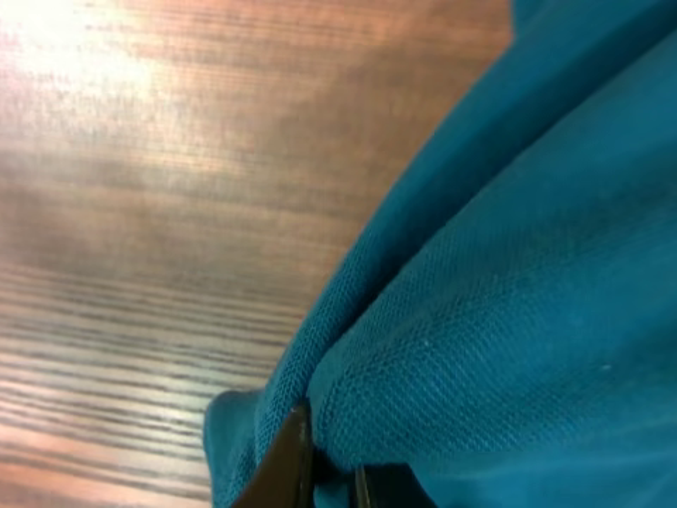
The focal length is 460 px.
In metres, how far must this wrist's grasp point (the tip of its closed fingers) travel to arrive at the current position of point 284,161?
0.153

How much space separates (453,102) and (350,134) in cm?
5.0

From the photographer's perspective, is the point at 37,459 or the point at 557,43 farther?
the point at 37,459

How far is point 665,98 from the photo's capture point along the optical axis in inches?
6.62

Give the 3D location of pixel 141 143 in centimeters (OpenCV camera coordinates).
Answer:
(-9.9, -5.6, 22.9)

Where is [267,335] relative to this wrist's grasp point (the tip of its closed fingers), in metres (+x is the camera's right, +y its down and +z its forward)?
(-0.037, 0.007, 0.140)

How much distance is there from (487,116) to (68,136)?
0.670 feet

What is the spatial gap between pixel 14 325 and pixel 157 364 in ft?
0.275

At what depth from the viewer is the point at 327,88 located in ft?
0.708

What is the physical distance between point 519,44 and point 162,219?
0.612ft

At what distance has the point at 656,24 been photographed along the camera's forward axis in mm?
190

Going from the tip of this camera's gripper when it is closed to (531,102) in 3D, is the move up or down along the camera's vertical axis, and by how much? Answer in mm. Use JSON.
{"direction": "up", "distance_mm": 97}

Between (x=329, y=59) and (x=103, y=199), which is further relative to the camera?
(x=103, y=199)

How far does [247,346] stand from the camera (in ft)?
0.778

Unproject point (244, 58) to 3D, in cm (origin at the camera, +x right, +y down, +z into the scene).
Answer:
(-4.5, -9.3, 21.8)

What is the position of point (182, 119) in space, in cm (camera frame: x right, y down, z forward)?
(-7.7, -6.6, 22.5)

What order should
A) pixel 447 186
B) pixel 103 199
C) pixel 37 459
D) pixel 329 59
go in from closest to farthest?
pixel 447 186 → pixel 329 59 → pixel 103 199 → pixel 37 459

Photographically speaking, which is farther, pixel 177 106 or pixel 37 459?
pixel 37 459

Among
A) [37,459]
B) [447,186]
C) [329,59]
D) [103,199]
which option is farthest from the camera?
[37,459]

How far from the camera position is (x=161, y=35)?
221mm

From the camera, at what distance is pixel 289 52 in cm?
21.5

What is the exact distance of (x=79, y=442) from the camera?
255mm

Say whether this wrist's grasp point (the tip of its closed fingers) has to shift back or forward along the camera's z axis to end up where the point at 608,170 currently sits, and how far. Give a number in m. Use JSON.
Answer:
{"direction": "forward", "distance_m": 0.064}

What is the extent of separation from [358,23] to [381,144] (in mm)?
56

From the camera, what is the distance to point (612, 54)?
18.9cm

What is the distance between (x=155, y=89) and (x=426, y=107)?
0.434ft

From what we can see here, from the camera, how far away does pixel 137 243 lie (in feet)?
0.774
